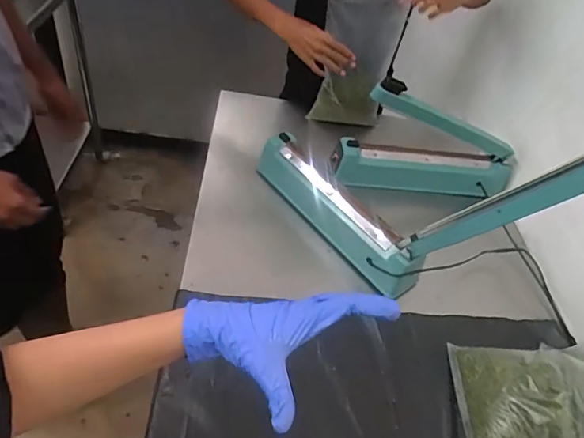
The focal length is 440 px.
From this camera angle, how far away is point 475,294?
2.977ft

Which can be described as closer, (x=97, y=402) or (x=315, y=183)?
(x=315, y=183)

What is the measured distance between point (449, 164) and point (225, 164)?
2.210 ft

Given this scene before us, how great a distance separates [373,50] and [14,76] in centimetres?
79.6

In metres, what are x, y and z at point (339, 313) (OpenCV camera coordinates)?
(0.041, 0.082, 0.386)

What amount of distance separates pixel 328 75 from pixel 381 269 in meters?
0.54

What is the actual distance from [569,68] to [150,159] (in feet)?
6.29

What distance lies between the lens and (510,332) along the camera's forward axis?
76.2 cm

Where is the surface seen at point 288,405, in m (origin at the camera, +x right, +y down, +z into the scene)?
(-0.003, 0.146, 0.345)

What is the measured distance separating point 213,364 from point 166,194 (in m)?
1.52

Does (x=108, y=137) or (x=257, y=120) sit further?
(x=108, y=137)

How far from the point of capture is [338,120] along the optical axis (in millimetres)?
1172

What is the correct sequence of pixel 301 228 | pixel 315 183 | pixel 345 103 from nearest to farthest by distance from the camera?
1. pixel 315 183
2. pixel 345 103
3. pixel 301 228

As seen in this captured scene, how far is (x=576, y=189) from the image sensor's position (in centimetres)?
49.6

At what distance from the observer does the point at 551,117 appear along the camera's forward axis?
0.92 meters

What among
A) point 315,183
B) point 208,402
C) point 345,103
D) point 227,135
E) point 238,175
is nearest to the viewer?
point 208,402

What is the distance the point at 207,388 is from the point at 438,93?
51.86 inches

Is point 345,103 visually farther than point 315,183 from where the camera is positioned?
Yes

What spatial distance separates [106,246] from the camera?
1766 millimetres

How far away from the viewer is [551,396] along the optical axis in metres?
0.59

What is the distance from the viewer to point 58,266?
4.299ft

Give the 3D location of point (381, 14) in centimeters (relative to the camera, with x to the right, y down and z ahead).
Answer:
(20.2, -46.0, 99.7)

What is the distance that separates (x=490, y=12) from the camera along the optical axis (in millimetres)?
1282
